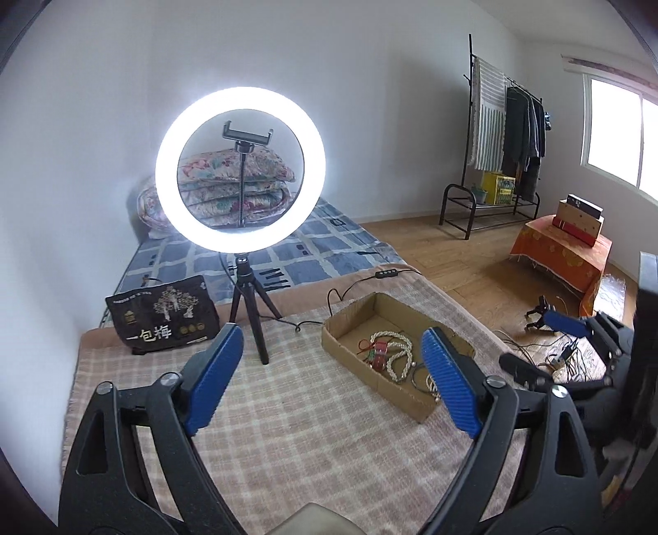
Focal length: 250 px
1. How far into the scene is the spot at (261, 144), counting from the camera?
Somewhere near 31.0 cm.
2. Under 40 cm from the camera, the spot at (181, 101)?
no
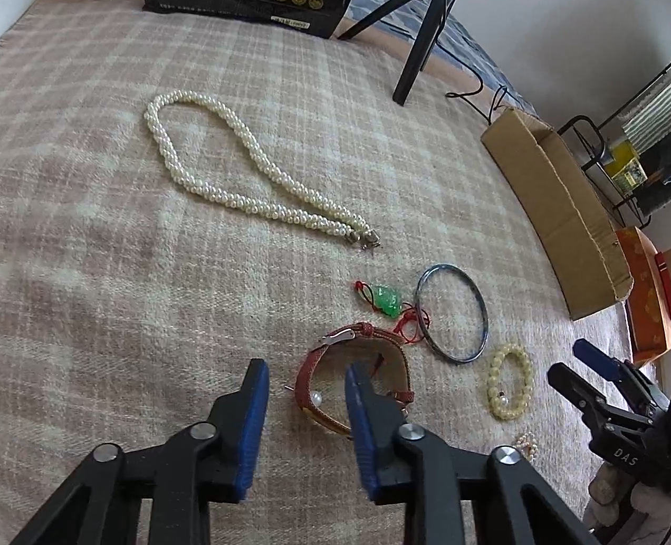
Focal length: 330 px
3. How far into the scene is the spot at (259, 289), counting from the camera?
Somewhere near 16.1 cm.
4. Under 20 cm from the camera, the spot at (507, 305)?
no
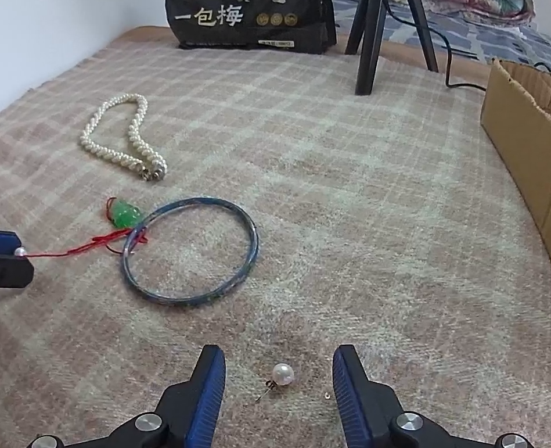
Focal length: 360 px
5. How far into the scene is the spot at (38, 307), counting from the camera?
Somewhere near 15.3 cm.
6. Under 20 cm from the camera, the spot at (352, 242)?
yes
